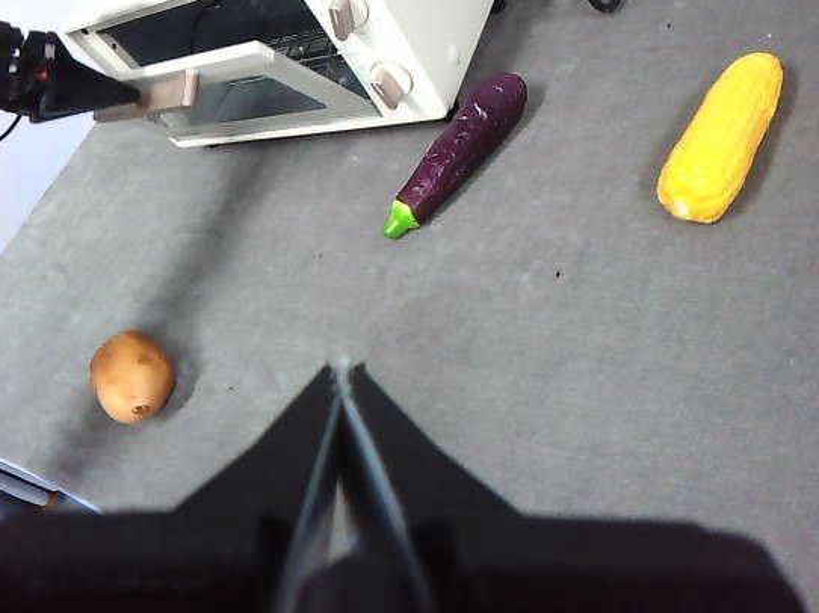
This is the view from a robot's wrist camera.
Q1. Listing the purple eggplant and the yellow corn cob by position from left to right, someone accidentally reversed the order. Which ended up first, the yellow corn cob or the purple eggplant? Format: JSON
A1. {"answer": "the yellow corn cob"}

Q2. If the frame were rotated by one half-turn, where would the yellow corn cob sit relative to the purple eggplant, left or right? Format: JSON
A2. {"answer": "left"}

